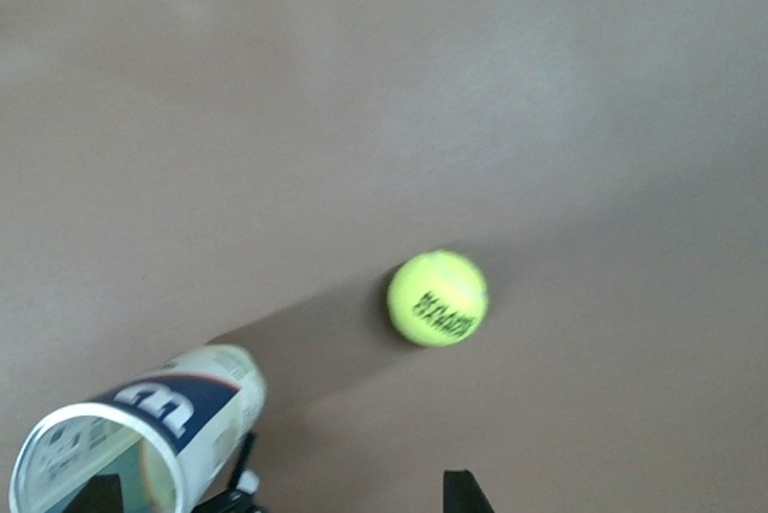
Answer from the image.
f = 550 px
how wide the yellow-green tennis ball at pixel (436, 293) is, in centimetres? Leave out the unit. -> 6.9
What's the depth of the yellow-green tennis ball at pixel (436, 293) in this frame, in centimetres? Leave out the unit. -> 37.0
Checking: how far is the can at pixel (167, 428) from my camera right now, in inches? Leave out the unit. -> 9.5
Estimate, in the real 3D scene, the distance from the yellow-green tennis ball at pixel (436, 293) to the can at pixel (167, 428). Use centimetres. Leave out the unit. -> 20.3
